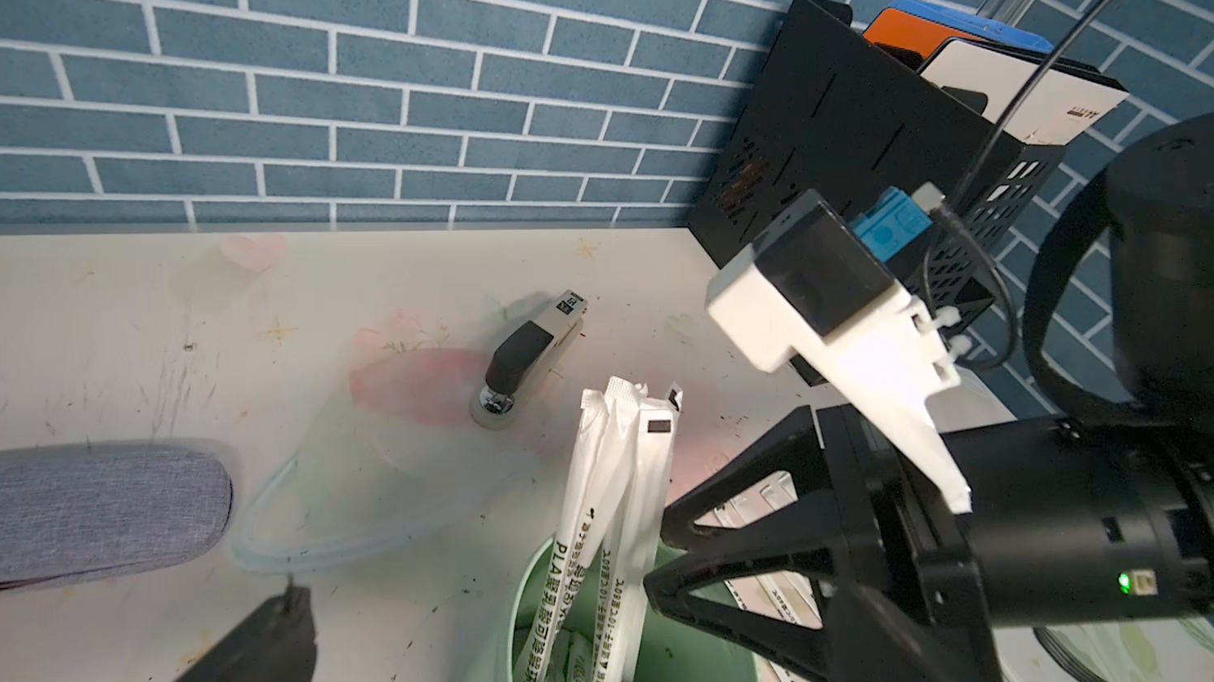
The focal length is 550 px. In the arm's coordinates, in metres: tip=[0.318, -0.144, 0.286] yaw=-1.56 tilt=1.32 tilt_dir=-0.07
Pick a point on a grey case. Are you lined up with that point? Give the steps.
Grey case: at (29, 519)
Where the gripper would land if it went straight down: below the image
Error right in the image ≈ -0.216 m
Error up in the image ≈ 0.100 m
Image right, in the arm's axes = (cos(yaw), sin(yaw)) = (cos(-1.56), sin(-1.56)) = (0.011, -1.000)
Image up, in the arm's axes = (-sin(yaw), cos(yaw)) = (1.000, 0.011)
Move = error right · image right + error up · image up = -0.216 · (0.011, -1.000) + 0.100 · (1.000, 0.011) = (0.098, 0.217) m
Goal = tip + move = (0.318, -0.144) + (0.098, 0.217) = (0.416, 0.073) m
Distance to move = √(0.098² + 0.217²) = 0.238 m
Lined up (within 0.02 m)? 0.238 ≥ 0.02, so no
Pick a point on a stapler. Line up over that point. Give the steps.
Stapler: at (529, 349)
Where the gripper would land if it went straight down: below the image
Error right in the image ≈ 0.037 m
Error up in the image ≈ 0.251 m
Image right, in the arm's axes = (cos(yaw), sin(yaw)) = (cos(-1.56), sin(-1.56)) = (0.011, -1.000)
Image up, in the arm's axes = (-sin(yaw), cos(yaw)) = (1.000, 0.011)
Move = error right · image right + error up · image up = 0.037 · (0.011, -1.000) + 0.251 · (1.000, 0.011) = (0.251, -0.034) m
Goal = tip + move = (0.318, -0.144) + (0.251, -0.034) = (0.569, -0.178) m
Distance to move = √(0.251² + (-0.034)²) = 0.253 m
Lined up to begin with (within 0.02 m)? 0.253 ≥ 0.02, so no
